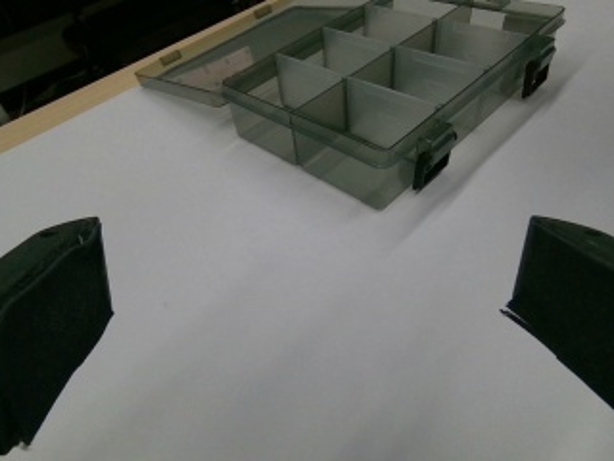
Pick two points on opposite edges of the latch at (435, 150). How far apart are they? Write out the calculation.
Actual size ≈ 3.6 cm
Edges: (421, 190), (446, 123)
Size in pixels = √((446 - 421)² + (190 - 123)²) = 72 px
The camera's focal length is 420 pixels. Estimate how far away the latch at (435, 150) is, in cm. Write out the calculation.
Distance from the camera = focal length × actual size / size in pixels = 420 × 3.6 / 72 = 21.0 cm
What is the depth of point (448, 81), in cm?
25.6
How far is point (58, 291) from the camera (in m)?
0.072
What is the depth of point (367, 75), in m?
0.262
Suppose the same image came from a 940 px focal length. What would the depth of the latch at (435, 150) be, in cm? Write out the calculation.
Distance from the camera = focal length × actual size / size in pixels = 940 × 3.6 / 72 = 47.0 cm
